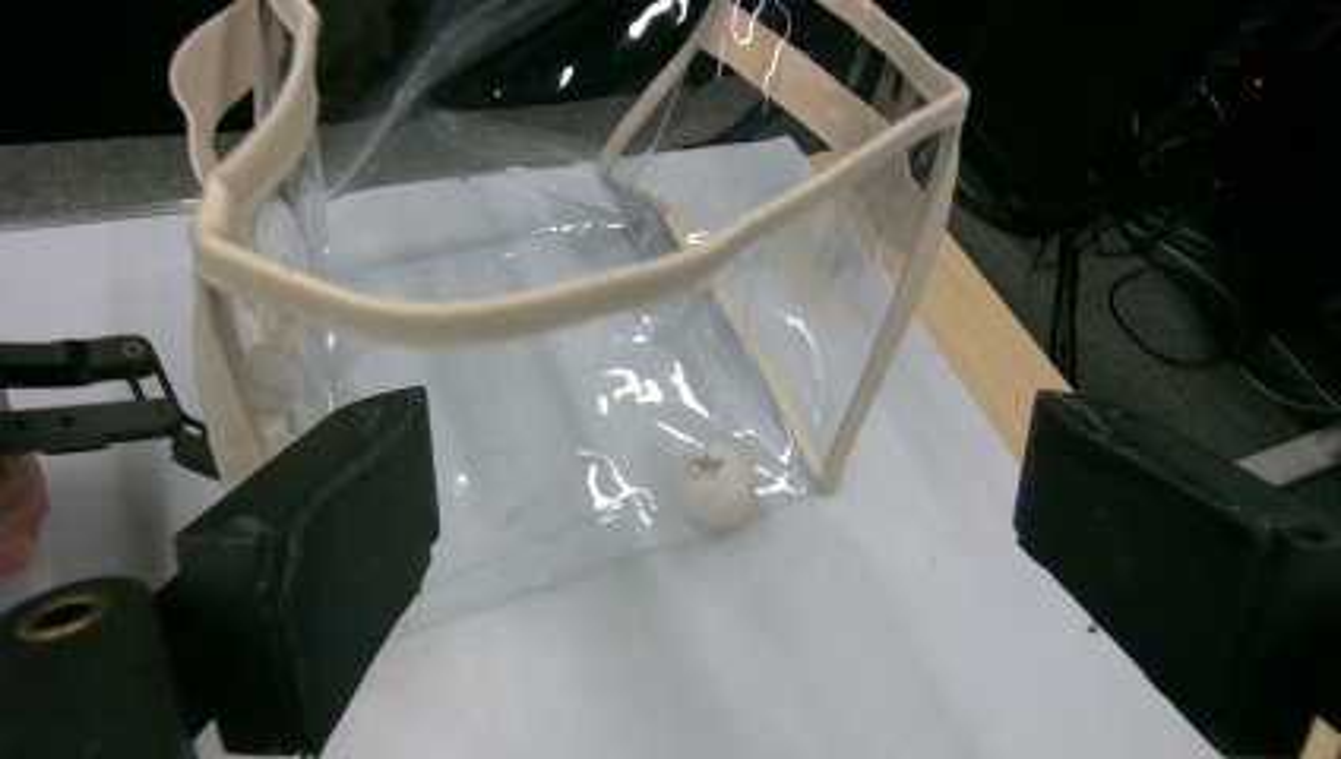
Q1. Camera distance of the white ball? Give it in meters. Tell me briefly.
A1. The z-distance from the camera to the white ball is 0.317 metres.

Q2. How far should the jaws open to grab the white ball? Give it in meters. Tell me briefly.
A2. A grasp on the white ball requires a jaw opening of about 0.039 metres.

